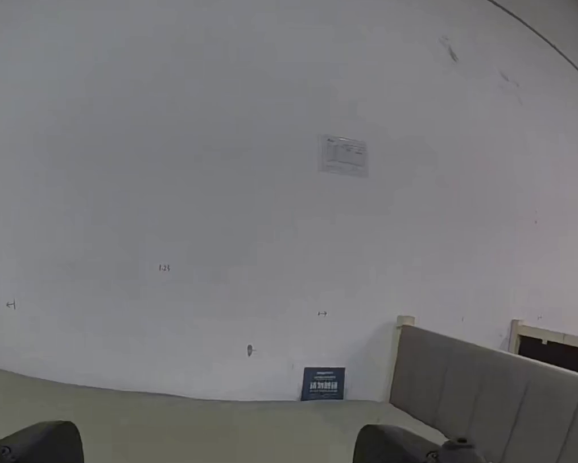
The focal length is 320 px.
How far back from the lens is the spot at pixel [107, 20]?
About 114.1 cm from the camera.

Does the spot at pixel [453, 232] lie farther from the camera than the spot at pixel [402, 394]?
Yep

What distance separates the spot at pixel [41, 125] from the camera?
102.5 cm from the camera.

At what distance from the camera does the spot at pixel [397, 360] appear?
It's about 116.0 cm away.

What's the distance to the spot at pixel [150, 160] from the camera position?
About 112.1 cm from the camera.

